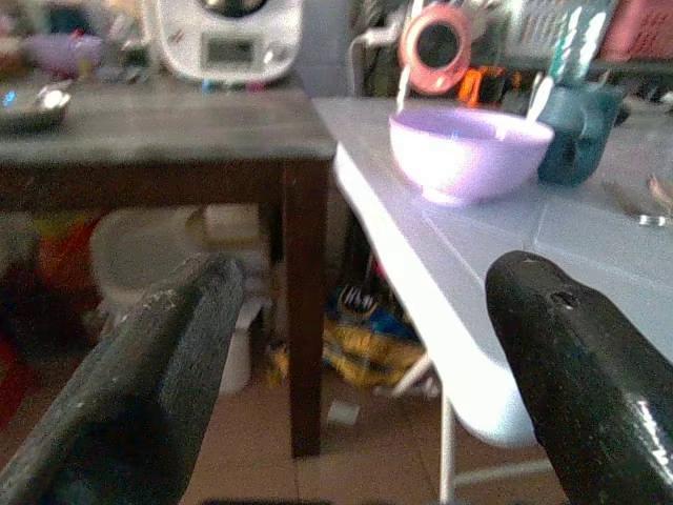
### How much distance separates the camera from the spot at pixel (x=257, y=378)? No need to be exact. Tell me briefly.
It's roughly 111cm from the lens.

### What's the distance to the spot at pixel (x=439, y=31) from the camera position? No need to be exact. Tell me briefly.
Depth: 78cm.

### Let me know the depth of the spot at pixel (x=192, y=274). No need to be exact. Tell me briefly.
Approximately 8cm.

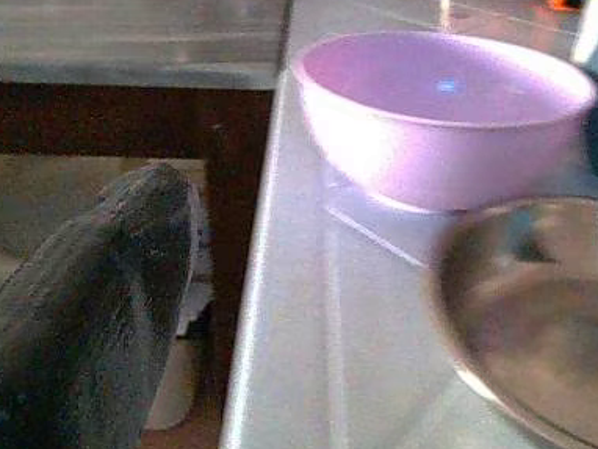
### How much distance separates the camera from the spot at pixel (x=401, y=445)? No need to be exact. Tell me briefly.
It's roughly 19cm from the lens.

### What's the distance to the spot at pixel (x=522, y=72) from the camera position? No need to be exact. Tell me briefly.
Depth: 34cm.

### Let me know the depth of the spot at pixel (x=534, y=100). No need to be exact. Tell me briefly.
Approximately 32cm.

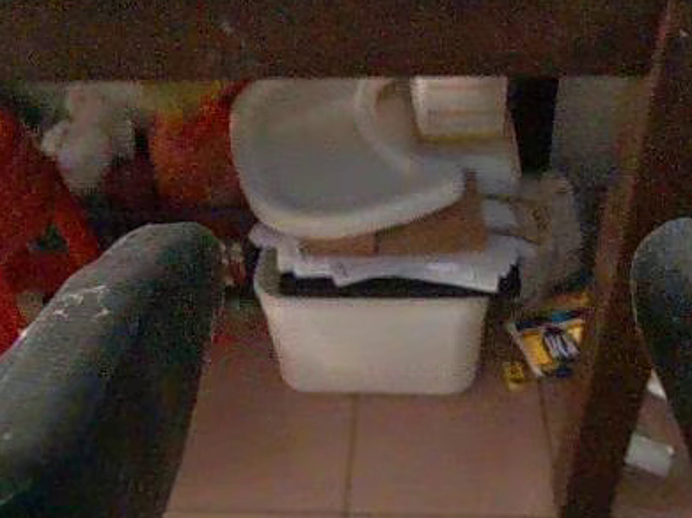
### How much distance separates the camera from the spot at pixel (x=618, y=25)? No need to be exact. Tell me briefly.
It's roughly 48cm from the lens.

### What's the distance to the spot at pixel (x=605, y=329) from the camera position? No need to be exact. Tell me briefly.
Depth: 67cm.

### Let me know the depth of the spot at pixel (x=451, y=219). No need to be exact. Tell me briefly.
Approximately 97cm.

